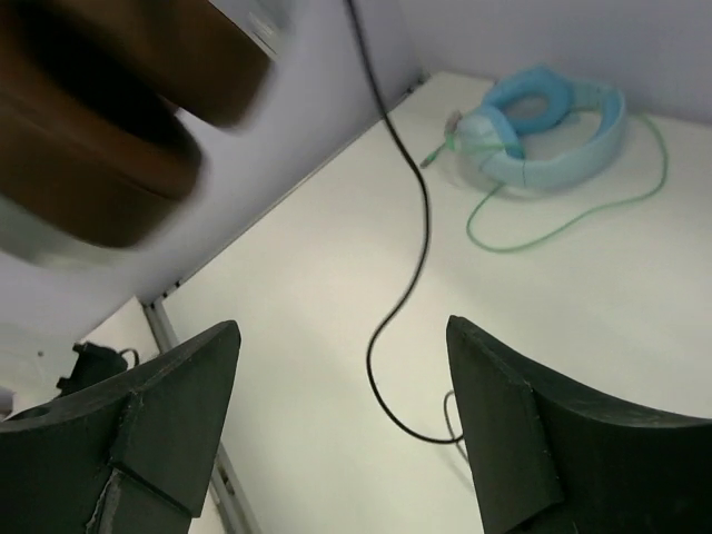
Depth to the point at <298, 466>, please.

The point at <298, 466> appears at a camera distance of 47.4 centimeters.

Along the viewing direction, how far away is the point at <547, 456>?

The point at <547, 456> is at a depth of 7.1 centimeters.

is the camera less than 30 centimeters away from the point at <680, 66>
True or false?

False

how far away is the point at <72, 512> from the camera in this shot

The estimated depth of the point at <72, 512> from the camera is 6.5 centimeters.

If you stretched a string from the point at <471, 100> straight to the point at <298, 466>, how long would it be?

Between the point at <471, 100> and the point at <298, 466>, the distance is 63.7 centimeters.

